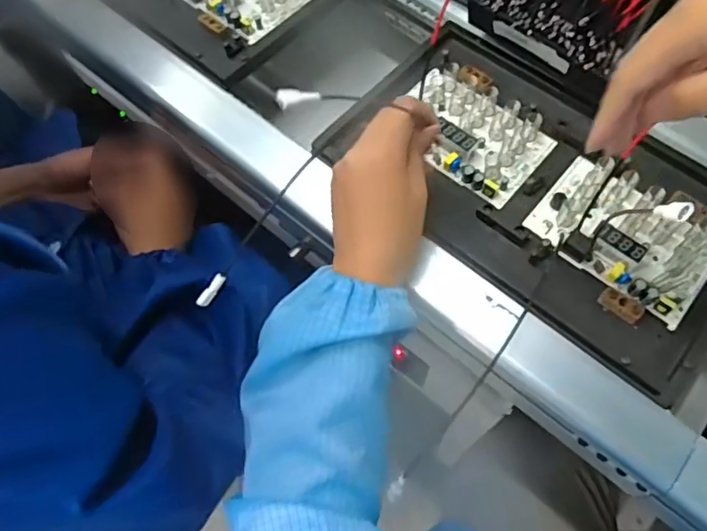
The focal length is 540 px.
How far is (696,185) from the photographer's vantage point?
43.0 cm

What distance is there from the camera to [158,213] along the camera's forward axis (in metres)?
0.587

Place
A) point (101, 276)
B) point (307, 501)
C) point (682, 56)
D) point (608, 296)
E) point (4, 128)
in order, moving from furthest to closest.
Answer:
point (4, 128) > point (101, 276) > point (608, 296) > point (307, 501) > point (682, 56)

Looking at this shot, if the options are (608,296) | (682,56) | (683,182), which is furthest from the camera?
(683,182)

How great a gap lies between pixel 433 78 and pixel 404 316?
0.779 feet

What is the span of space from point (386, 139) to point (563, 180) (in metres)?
0.184

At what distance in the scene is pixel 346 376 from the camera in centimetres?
34.3

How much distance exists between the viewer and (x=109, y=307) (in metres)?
0.551

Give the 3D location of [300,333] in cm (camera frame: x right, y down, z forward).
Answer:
(-3.2, 4.3, 34.7)

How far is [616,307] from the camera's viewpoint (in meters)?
0.386

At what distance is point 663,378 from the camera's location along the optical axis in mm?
360

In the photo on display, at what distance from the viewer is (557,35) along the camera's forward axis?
0.425m

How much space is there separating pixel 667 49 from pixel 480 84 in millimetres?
268

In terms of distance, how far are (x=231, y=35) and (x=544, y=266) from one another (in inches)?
14.40

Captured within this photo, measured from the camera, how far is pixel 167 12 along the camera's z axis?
55.1 centimetres

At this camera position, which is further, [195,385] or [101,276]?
[101,276]

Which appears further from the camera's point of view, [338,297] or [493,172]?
[493,172]

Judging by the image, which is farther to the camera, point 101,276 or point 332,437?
point 101,276

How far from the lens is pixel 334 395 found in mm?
342

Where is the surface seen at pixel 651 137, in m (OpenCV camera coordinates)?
(0.263, -0.113, 0.453)

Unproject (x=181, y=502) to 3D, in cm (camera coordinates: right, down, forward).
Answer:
(-12.3, 17.2, 40.8)

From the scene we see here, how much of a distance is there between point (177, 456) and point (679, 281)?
1.311ft

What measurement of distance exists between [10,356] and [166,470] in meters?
0.138
